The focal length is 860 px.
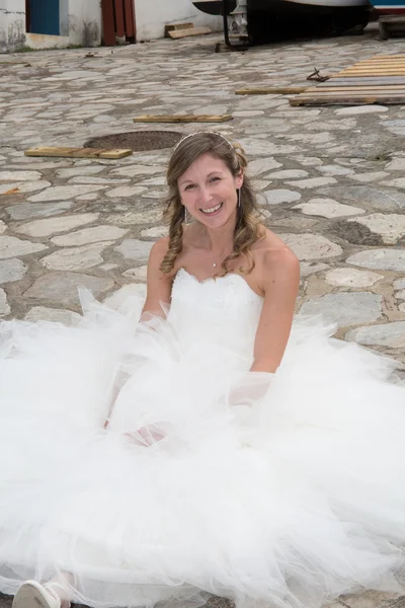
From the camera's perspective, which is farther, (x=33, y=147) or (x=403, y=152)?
(x=33, y=147)

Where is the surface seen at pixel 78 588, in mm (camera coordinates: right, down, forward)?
(-289, 662, 2014)

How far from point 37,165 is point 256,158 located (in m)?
1.70

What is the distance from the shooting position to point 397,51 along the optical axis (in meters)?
12.7

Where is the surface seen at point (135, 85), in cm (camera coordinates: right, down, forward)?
(-85, -275, 1088)

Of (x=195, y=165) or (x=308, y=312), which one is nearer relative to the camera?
(x=195, y=165)

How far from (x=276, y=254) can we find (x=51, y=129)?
231 inches

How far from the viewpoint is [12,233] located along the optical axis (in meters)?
5.00

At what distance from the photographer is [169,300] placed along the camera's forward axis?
117 inches

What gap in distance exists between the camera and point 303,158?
630 centimetres

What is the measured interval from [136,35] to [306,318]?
1545 cm

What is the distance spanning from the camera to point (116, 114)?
8.72 m

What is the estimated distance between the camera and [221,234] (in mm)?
2801

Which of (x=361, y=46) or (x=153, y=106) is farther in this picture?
(x=361, y=46)

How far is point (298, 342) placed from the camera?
300 cm

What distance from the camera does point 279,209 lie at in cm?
509

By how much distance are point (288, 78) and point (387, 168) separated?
4.99 metres

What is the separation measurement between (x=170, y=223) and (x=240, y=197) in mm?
260

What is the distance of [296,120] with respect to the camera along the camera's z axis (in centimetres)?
771

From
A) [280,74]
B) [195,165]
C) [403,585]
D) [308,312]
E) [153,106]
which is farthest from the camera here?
[280,74]

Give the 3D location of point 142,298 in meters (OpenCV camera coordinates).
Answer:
(-0.24, -0.02, 3.38)

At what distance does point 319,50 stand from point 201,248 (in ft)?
38.7

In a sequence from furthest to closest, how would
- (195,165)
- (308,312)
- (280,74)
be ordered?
(280,74), (308,312), (195,165)
